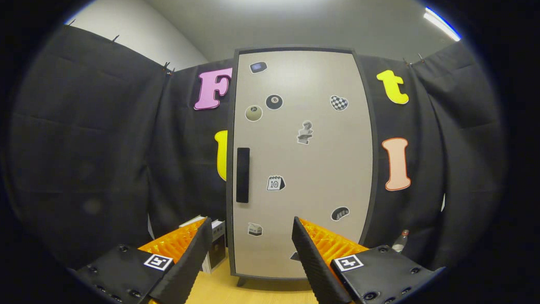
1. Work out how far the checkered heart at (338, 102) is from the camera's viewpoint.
39.9 cm
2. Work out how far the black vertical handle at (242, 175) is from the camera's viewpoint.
39.8 cm
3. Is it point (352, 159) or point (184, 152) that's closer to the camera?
point (352, 159)
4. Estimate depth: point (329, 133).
39.6 cm
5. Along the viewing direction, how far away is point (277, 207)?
40.2 cm
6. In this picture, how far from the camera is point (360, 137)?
38.6 cm
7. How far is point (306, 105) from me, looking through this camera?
40.8 cm
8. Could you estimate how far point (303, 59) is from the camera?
42.3 cm
